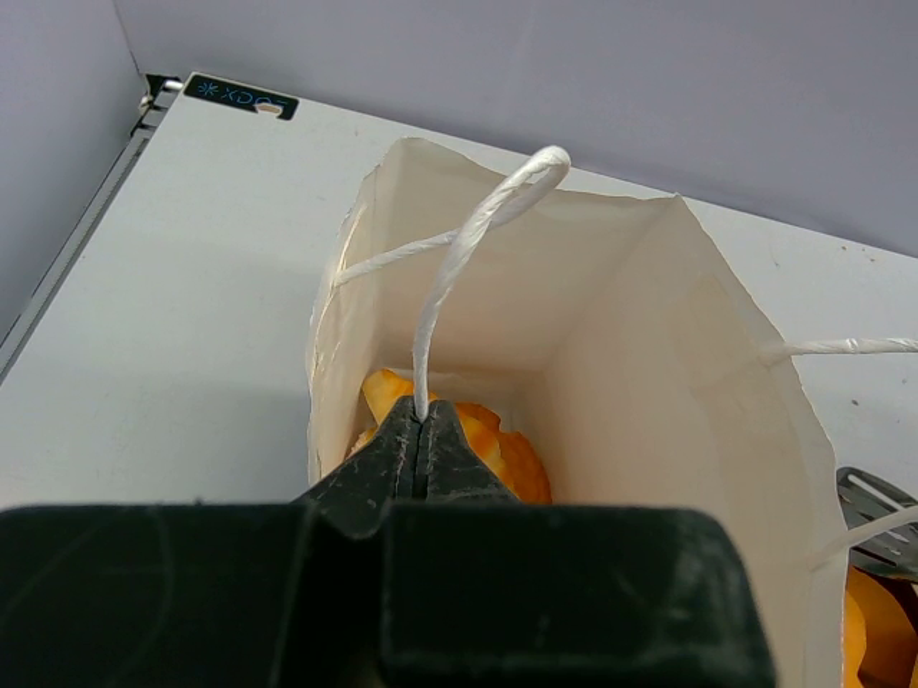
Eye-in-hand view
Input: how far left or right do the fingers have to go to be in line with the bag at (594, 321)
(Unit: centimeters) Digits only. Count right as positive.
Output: 8.1
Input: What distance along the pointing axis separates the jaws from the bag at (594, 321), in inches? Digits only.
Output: 4.6
